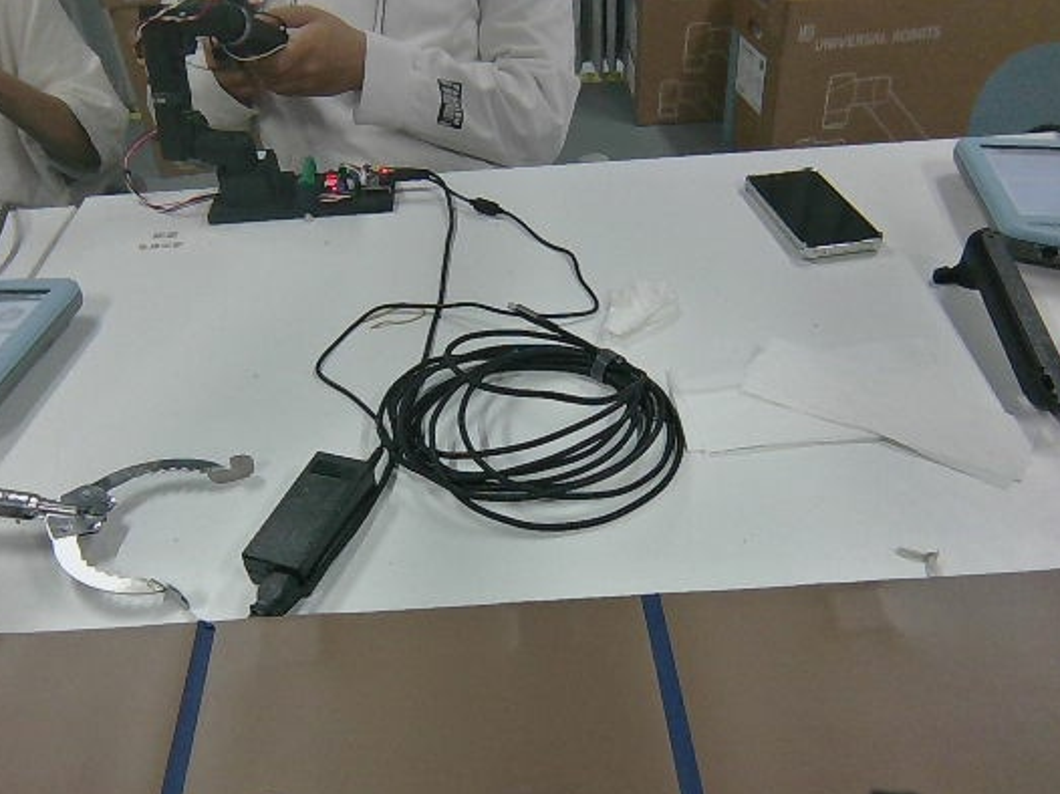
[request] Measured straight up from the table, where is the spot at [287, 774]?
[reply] approx. 7.6 cm
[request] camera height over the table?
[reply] approx. 47.0 cm
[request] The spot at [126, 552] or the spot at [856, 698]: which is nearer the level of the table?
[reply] the spot at [126, 552]
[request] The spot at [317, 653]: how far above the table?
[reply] approx. 7.6 cm
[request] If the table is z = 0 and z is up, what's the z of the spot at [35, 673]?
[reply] approx. 7.6 cm
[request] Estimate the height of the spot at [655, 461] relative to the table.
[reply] approx. 0.0 cm
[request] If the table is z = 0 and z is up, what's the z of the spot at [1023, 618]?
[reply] approx. 7.9 cm
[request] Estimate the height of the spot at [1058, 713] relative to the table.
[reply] approx. 7.7 cm
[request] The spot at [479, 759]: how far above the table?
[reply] approx. 7.5 cm
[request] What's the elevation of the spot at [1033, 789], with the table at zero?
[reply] approx. 7.7 cm
